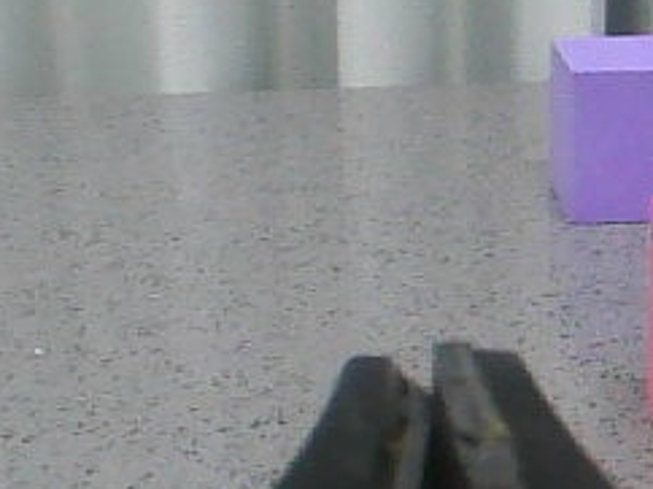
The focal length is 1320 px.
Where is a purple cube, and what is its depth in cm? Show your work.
Pixel: (643, 106)
Edges: (643, 36), (643, 220)
Span in the image = 220 - 36 = 184 px
Actual span ~ 7.5 cm
Distance from the camera = focal length * actual span / span in the image = 1320 * 7.5 / 184 = 53.8 cm
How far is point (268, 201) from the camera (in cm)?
53.9
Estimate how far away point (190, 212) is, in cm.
52.9
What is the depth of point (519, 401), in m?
0.103
